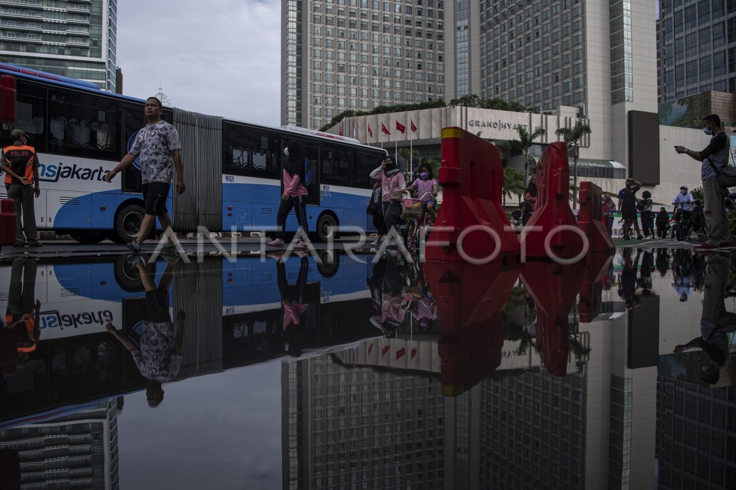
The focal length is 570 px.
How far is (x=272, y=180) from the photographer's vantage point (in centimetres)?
1692

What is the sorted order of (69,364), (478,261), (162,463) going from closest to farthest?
(162,463) < (69,364) < (478,261)

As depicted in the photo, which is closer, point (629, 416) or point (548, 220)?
point (629, 416)

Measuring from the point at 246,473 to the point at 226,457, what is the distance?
9 cm

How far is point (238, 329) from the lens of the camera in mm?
2836

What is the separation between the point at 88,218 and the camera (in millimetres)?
12062

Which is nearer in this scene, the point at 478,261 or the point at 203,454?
the point at 203,454

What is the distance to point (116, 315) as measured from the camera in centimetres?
315

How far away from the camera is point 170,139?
7801 mm

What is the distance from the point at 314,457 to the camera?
1278mm

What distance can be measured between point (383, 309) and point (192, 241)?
14.5 m

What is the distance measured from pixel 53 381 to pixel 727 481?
181 cm

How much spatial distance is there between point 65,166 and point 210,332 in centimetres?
1085

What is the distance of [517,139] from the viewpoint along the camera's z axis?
78.6 metres

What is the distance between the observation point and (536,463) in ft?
4.02

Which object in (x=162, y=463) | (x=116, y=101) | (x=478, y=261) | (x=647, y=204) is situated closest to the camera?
(x=162, y=463)

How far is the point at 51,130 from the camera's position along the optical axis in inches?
460

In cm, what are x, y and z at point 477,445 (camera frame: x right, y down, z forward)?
(25, 47, 133)

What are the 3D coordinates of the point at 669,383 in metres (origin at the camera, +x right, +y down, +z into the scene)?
(0.92, 0.42, 1.75)

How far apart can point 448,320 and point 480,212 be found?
16.6 feet

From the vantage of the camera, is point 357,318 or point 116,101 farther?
point 116,101

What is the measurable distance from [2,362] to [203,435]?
1.14 meters

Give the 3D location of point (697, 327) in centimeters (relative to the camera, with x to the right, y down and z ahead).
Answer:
(163, 41, 283)
